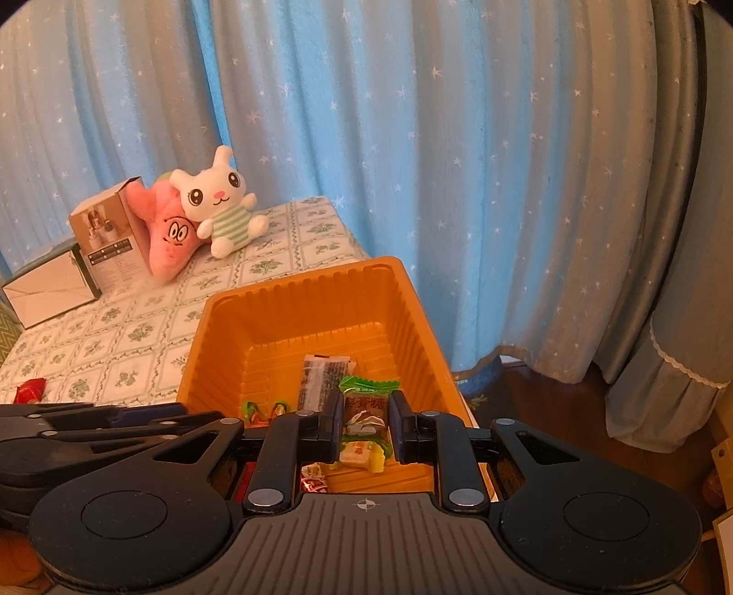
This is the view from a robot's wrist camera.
depth of the spot at pixel (512, 157): 73.2 centimetres
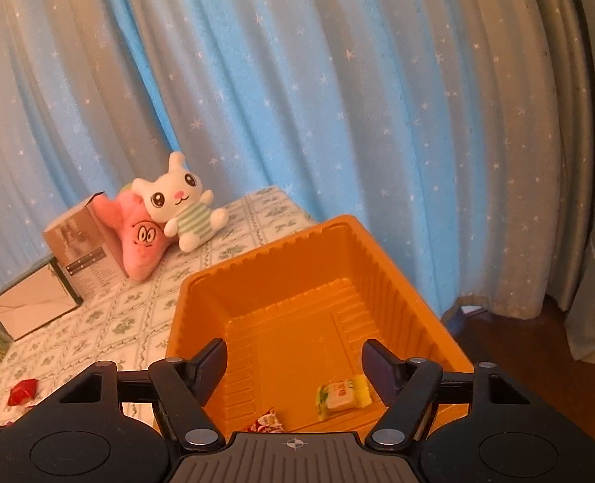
depth of the spot at pixel (446, 368): 16.5 centimetres
